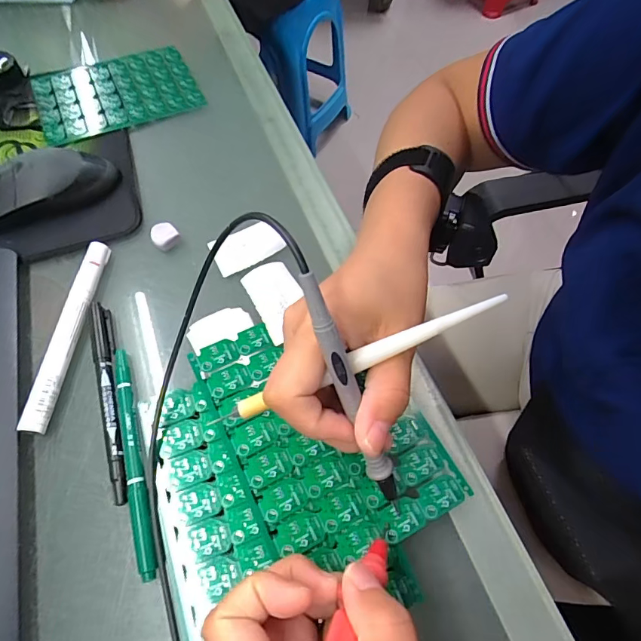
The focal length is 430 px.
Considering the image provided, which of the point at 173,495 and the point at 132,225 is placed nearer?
the point at 173,495

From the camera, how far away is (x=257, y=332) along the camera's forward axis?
0.284 metres

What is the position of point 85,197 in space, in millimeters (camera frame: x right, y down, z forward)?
(-192, -101, 350)

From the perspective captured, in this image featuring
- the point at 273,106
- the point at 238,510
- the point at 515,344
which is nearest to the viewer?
the point at 238,510

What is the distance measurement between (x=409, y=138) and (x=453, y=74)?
0.224 ft

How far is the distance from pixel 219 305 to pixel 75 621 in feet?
0.647

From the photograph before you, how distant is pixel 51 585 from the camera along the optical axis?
232 mm

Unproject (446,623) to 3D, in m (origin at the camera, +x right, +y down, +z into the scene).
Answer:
(0.066, 0.160, 0.226)

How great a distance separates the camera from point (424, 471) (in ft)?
0.802

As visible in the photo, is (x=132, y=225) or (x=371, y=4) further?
(x=371, y=4)

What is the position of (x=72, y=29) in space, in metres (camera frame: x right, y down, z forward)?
(-0.308, -0.362, 0.531)

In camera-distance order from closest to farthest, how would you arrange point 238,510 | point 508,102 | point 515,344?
point 238,510 → point 508,102 → point 515,344

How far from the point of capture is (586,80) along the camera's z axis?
0.262m

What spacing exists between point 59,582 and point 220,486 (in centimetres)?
9.9

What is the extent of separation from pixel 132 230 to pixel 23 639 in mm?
269

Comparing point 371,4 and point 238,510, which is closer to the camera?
point 238,510

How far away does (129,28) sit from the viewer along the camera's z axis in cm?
51.3

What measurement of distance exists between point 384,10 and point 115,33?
1.638 m

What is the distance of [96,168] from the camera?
1.165 ft

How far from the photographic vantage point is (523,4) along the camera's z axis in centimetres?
192.7

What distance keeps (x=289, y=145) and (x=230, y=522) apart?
12.60 inches

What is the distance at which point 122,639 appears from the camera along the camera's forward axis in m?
0.219

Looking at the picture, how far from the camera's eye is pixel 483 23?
6.273ft
